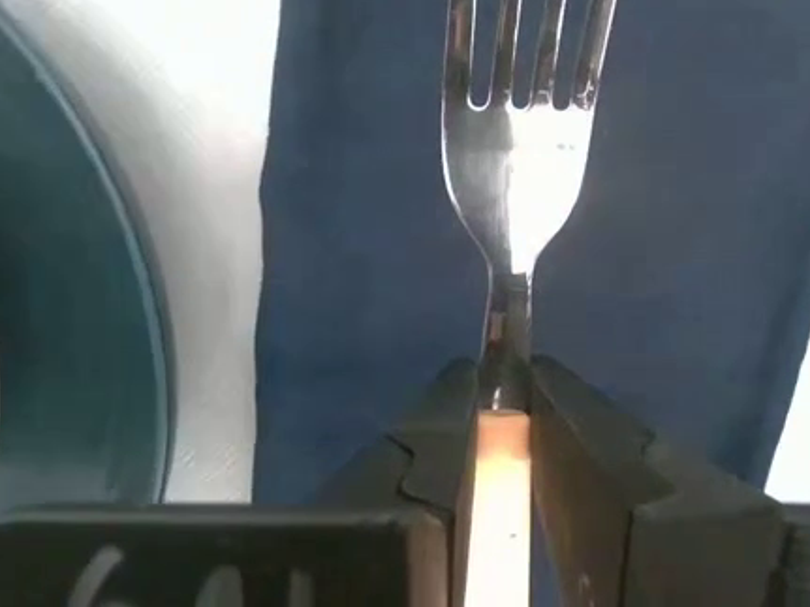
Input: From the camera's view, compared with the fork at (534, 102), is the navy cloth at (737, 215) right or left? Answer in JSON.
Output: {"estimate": "right"}
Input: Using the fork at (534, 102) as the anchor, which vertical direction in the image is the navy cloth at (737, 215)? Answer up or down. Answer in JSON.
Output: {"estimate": "down"}
